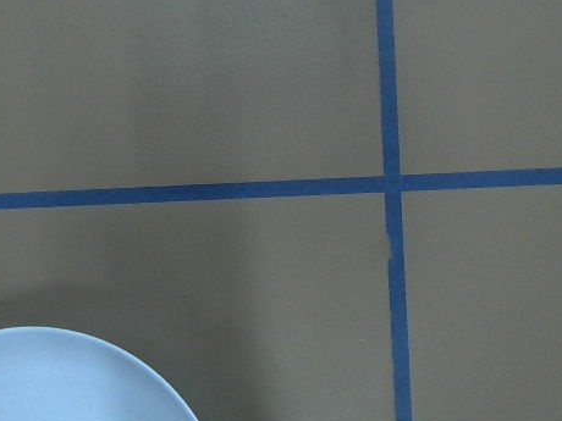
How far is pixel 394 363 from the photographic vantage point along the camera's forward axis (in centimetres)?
35.5

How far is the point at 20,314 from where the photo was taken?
354 millimetres

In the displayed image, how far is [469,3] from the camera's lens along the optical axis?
35.1cm

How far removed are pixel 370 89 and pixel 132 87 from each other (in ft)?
0.49

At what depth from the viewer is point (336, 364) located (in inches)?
13.98

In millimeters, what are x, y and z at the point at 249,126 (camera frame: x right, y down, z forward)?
(-20, -53, 351)

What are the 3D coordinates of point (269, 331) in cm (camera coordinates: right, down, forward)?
(-0.7, 7.5, 35.4)

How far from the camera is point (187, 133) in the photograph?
0.35 meters

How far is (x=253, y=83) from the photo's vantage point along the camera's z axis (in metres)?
0.35

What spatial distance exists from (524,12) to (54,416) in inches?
15.15

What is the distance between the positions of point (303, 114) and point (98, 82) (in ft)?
0.43

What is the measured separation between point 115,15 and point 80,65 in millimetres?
39

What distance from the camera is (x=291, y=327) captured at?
354 mm

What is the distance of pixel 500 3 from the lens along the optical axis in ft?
1.15

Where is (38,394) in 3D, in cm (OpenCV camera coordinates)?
(-15.3, 11.6, 34.9)

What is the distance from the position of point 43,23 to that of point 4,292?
0.573 ft

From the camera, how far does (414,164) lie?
0.35 m

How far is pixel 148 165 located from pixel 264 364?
0.474 feet
